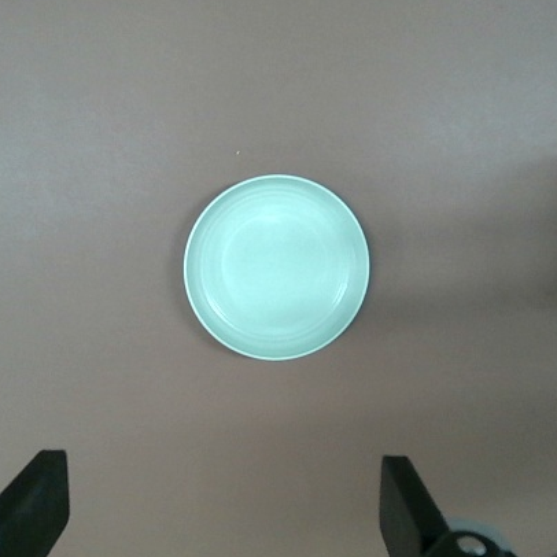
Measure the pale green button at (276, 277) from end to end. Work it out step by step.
Physical size ≈ 18.4 cm
Endpoints: (276, 176), (276, 360)
Size in the image = 360 − 176 = 184 px
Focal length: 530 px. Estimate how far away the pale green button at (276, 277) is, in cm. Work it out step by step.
Distance from the camera = focal length × physical size ÷ size in the image = 530 × 18.4 ÷ 184 = 53.0 cm
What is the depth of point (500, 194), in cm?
53.3
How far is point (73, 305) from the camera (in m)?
0.547
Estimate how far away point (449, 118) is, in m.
0.523
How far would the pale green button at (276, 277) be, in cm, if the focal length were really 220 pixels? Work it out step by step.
Distance from the camera = focal length × physical size ÷ size in the image = 220 × 18.4 ÷ 184 = 22.0 cm
